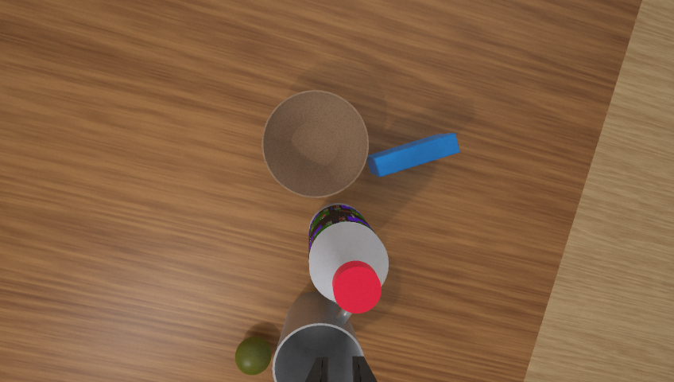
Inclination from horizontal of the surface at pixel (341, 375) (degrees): 86
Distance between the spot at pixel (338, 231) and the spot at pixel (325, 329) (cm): 18
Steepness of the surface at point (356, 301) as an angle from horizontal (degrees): 0
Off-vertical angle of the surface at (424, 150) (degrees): 90
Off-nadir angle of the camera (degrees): 8
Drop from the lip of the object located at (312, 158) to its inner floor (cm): 4
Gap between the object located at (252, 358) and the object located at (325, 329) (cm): 2
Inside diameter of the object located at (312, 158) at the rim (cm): 9
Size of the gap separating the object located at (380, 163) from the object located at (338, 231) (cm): 4
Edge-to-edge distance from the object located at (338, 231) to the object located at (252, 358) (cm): 10
